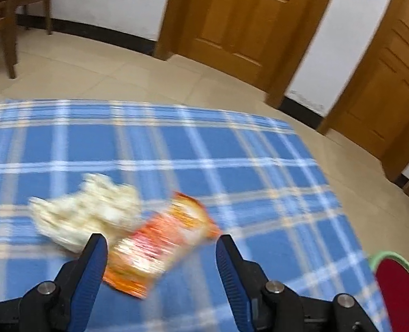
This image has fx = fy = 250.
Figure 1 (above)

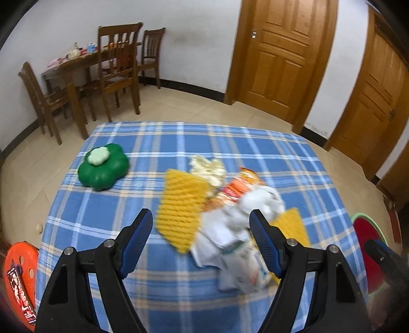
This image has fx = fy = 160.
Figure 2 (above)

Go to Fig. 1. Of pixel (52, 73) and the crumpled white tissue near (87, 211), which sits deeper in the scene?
pixel (52, 73)
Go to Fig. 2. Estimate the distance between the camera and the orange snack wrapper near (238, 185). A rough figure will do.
approx. 217 mm
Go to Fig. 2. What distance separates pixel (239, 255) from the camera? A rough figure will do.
approx. 121 mm
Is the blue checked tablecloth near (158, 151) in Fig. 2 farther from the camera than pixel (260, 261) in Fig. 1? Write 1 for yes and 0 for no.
1
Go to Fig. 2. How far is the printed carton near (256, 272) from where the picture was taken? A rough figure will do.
approx. 118 mm
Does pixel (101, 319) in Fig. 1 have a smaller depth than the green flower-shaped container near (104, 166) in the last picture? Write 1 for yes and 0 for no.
1
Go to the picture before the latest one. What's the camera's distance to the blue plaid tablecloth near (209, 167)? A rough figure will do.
approx. 269 mm
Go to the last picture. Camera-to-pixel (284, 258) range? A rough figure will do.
approx. 62 mm
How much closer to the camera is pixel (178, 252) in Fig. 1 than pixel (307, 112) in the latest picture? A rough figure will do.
1166 mm
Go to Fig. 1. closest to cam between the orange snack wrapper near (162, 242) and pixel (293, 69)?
the orange snack wrapper near (162, 242)
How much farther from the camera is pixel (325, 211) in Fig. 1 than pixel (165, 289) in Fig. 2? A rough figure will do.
154 mm
